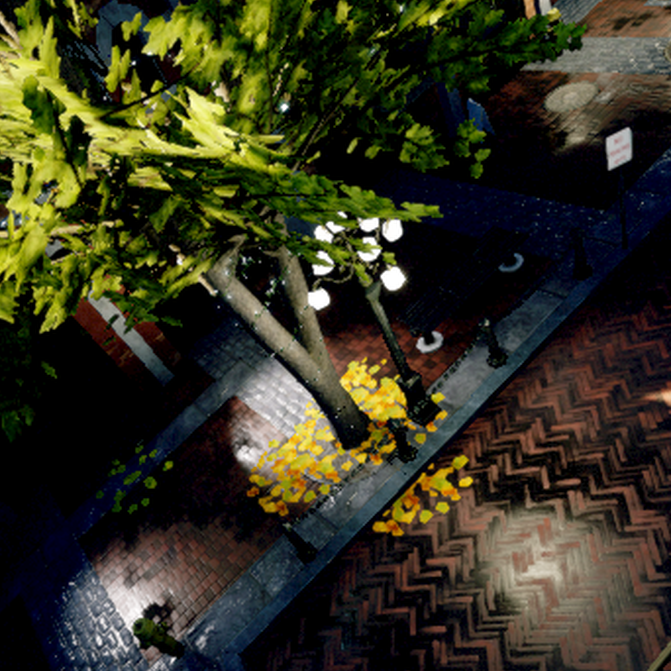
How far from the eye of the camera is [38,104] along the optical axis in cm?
279

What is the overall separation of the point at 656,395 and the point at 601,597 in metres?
2.86

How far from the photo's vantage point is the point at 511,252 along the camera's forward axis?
10.4m

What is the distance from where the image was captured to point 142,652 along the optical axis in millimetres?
8252

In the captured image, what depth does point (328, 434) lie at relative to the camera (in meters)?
9.81

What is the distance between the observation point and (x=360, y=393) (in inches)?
401

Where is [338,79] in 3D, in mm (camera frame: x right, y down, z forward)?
(-6, -2031, 5345)

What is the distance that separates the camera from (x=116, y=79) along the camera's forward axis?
3545mm

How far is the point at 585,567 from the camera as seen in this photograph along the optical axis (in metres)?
7.19

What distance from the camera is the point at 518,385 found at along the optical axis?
30.7 feet

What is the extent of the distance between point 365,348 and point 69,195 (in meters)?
7.85

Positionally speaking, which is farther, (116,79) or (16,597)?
(16,597)

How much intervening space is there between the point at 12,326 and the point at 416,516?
19.0 feet

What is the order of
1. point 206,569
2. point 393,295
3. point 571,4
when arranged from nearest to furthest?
point 206,569 → point 393,295 → point 571,4

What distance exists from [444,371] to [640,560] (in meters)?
3.84

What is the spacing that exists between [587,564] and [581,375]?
2.81 m

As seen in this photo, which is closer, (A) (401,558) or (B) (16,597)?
(A) (401,558)

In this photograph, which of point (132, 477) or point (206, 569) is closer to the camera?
point (206, 569)

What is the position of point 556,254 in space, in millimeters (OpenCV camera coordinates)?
(3538, -1254, 10775)

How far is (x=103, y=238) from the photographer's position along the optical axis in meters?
4.08

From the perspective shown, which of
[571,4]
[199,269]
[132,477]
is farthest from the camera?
[571,4]

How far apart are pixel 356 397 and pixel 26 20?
8109 millimetres

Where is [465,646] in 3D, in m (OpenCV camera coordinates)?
(1.48, 3.59, 7.00)
